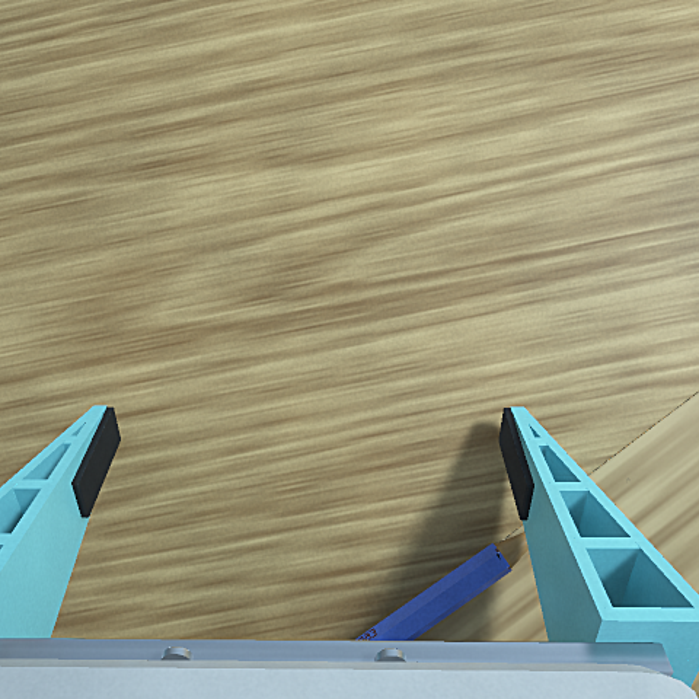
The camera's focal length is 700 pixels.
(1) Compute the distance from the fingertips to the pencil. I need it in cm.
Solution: The gap between the jaw tips and the pencil is about 5.4 cm.
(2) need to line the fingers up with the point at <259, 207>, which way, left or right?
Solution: The point at <259, 207> lies to the gripper's left.
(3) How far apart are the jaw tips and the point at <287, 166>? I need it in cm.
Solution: From the fingertips, the distance to the point at <287, 166> comes to 7.4 cm.
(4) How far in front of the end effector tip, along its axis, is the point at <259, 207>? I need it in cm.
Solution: Only counting the approach direction, the point at <259, 207> is forward of the fingertip plane by 4.7 cm.
